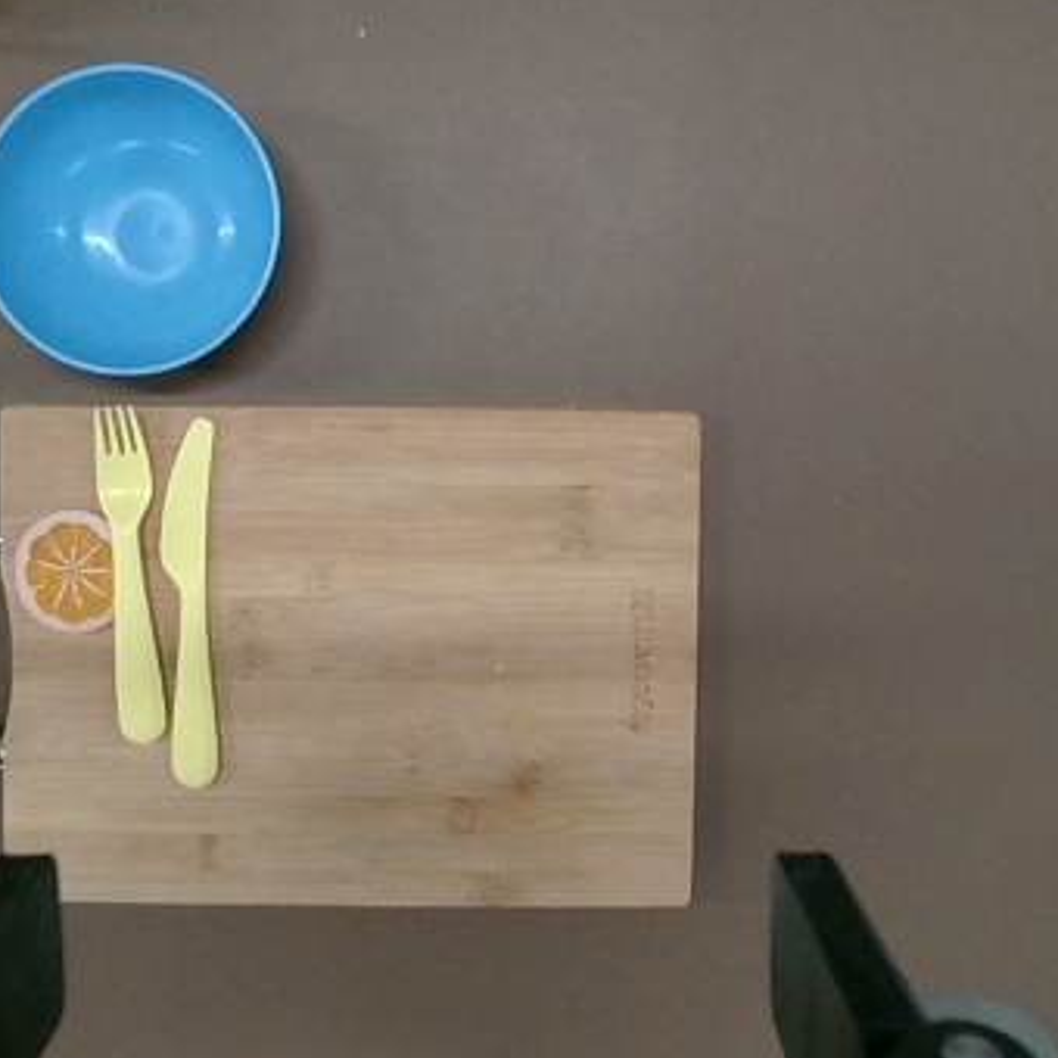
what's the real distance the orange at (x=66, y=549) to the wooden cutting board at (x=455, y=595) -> ~18.3cm.
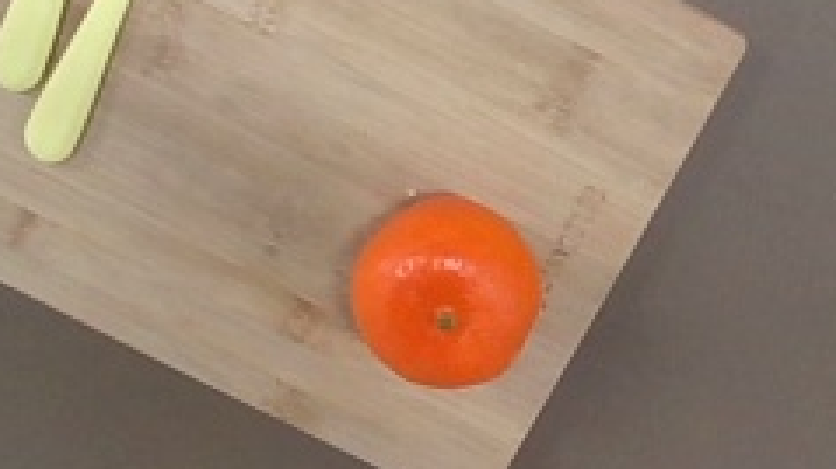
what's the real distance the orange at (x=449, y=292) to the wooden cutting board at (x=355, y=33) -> ~11.5cm.
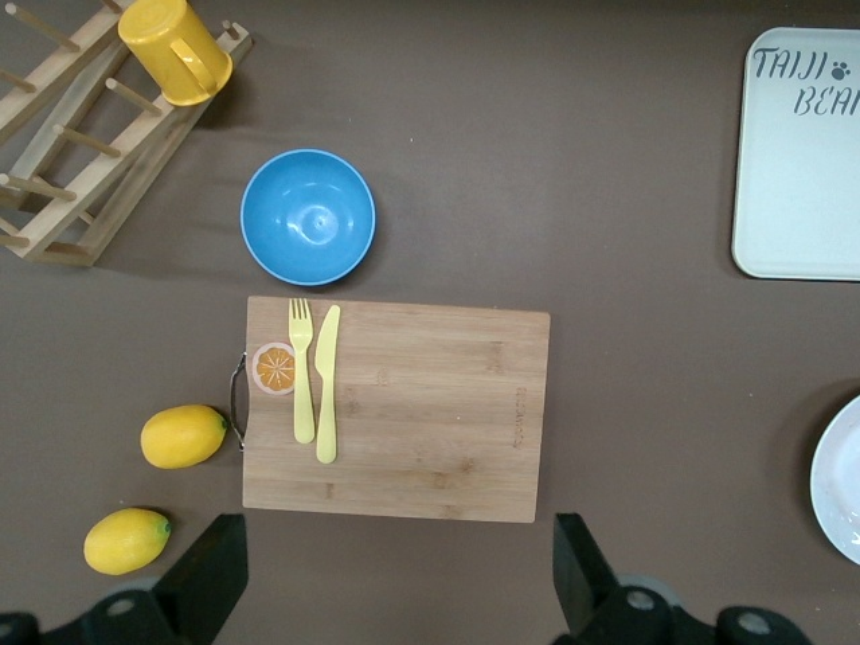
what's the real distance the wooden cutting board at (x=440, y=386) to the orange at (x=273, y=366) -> ~18.2cm.
